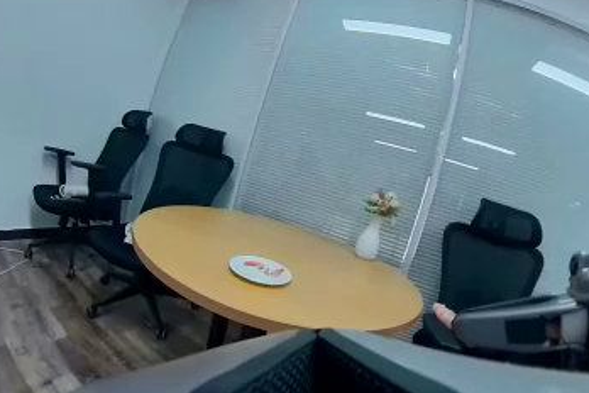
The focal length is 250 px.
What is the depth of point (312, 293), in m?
0.557
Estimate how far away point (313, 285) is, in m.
0.607
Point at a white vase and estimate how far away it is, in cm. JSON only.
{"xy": [366, 248], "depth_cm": 104.0}
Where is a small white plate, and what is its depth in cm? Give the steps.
Location: (258, 270)
Edge pixels: (230, 260), (289, 280)
Apparent size = sqrt((289 - 230)^2 + (280 - 260)^2) = 62 px
Physical size: about 15.0 cm
Distance from the camera = focal length * physical size / apparent size = 250 * 15.0 / 62 = 60.5 cm
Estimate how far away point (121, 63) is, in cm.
158.5
